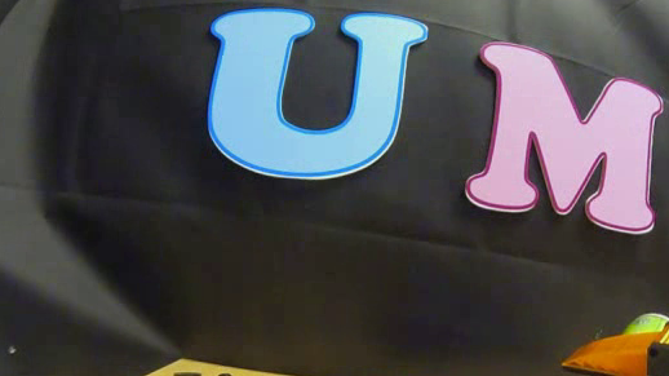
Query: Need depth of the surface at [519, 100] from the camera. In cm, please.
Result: Roughly 59.6 centimeters from the viewpoint.
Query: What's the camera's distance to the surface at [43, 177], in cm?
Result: Somewhere near 55.7 centimeters.
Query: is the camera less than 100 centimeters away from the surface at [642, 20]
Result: yep
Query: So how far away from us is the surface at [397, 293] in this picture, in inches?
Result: 23.1 inches or so.
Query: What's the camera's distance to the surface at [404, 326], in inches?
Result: Estimated at 23.0 inches.
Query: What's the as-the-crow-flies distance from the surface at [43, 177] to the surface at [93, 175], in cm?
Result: Around 9.3 centimeters, point to point.
